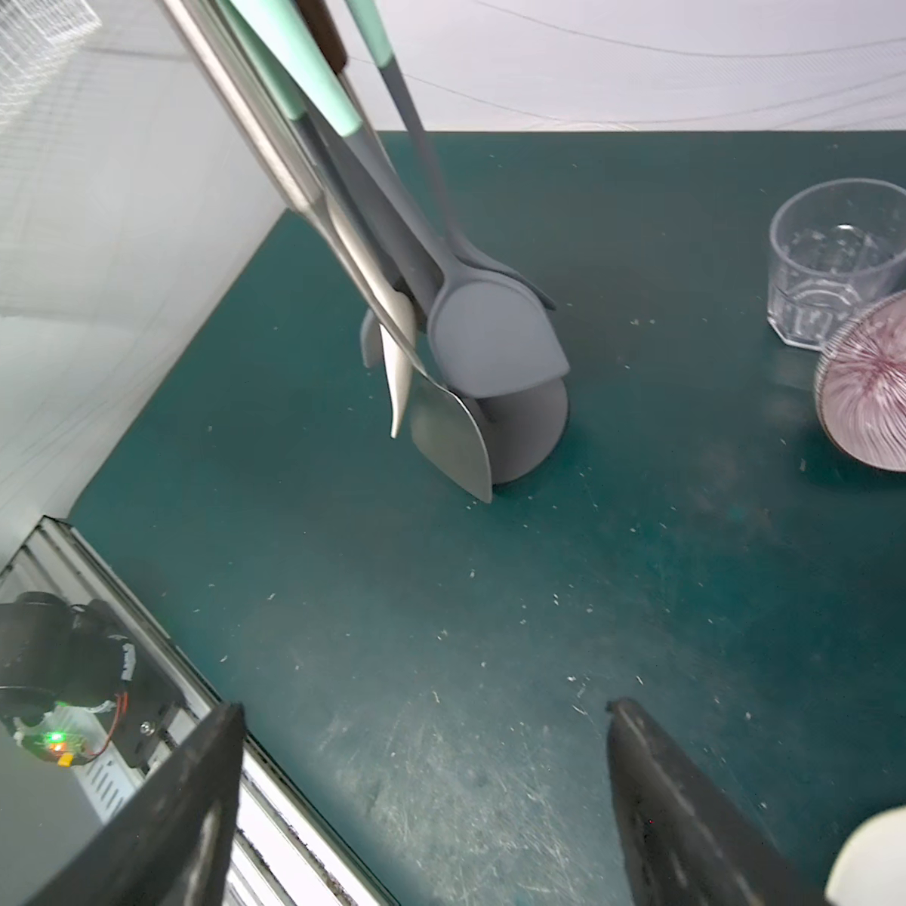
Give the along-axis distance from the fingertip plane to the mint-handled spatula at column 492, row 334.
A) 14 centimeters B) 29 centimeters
B)

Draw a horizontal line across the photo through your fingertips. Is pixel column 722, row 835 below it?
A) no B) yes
B)

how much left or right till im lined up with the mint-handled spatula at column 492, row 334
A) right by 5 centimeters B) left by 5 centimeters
A)

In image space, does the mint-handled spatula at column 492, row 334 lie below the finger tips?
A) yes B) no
B)

